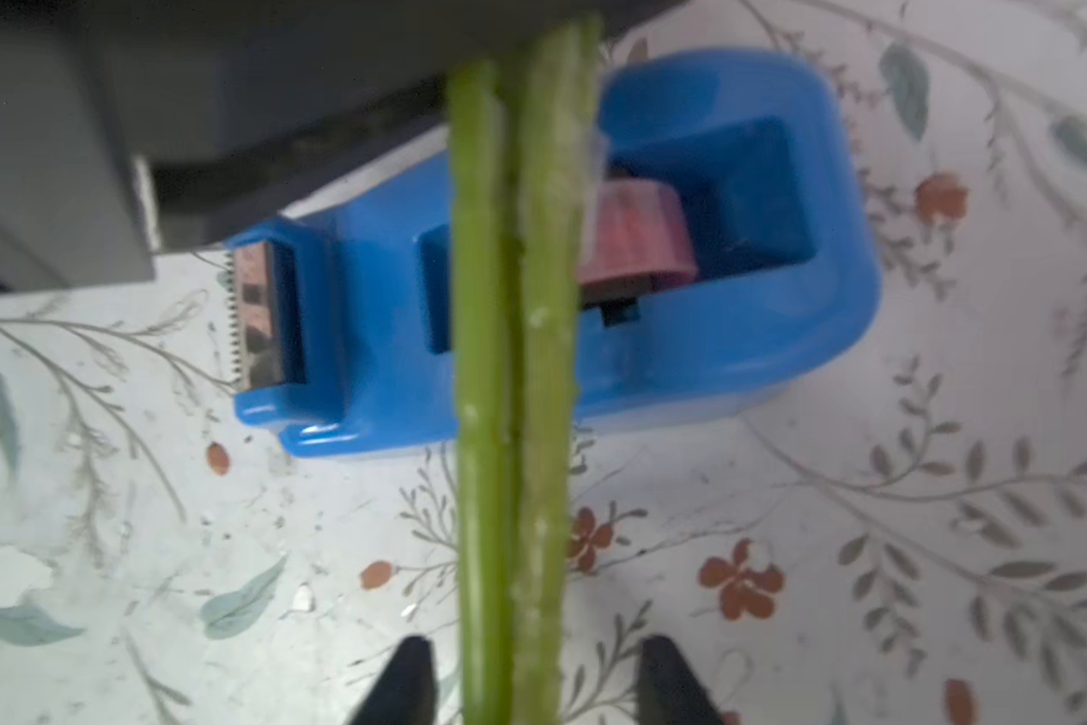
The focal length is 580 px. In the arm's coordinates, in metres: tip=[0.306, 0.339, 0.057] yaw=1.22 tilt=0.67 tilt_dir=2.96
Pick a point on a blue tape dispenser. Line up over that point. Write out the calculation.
Blue tape dispenser: pixel (707, 324)
Going straight down, the gripper lands at: (540, 673)
Error right in the picture ~ 0.028 m
Error up in the picture ~ 0.052 m
Picture right, in the arm's axes = (cos(yaw), sin(yaw)) = (cos(1.22), sin(1.22)) = (0.344, 0.939)
Picture up, in the arm's axes = (-sin(yaw), cos(yaw)) = (-0.939, 0.344)
Move = error right * picture right + error up * picture up = 0.028 * (0.344, 0.939) + 0.052 * (-0.939, 0.344) = (-0.039, 0.044) m
New position = tip + move = (0.306, 0.339) + (-0.039, 0.044) = (0.267, 0.383) m
Length of the move = sqrt((-0.039)**2 + 0.044**2) = 0.059 m
Lined up before moving (within 0.02 m)? 0.059 >= 0.02, so no
